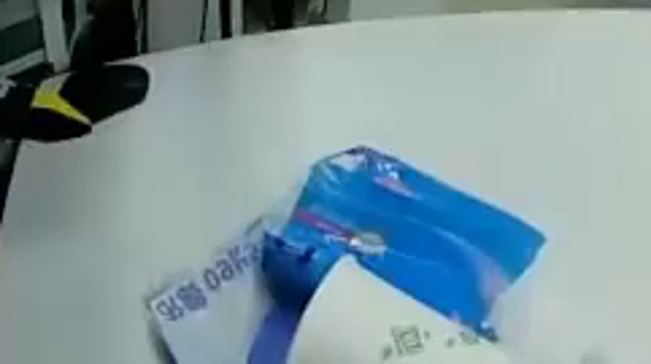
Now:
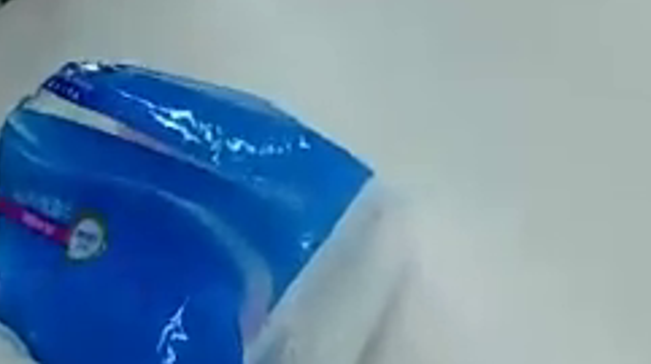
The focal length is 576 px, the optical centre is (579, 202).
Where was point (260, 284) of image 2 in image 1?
[496, 286]
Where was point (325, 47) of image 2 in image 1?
[460, 171]
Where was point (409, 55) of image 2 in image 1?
[514, 187]
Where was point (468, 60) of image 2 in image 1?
[550, 197]
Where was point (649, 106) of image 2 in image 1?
out of view
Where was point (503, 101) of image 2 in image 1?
[571, 223]
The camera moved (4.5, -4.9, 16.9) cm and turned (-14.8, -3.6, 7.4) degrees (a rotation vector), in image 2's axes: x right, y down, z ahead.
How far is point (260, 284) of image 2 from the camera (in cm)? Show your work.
Match in image 1: (496, 286)
Lens distortion: too large to triangulate
Estimated depth ≈ 10.8 cm
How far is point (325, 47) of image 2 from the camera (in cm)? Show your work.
Match in image 1: (460, 171)
Lens distortion: too large to triangulate
Estimated depth ≈ 23.9 cm
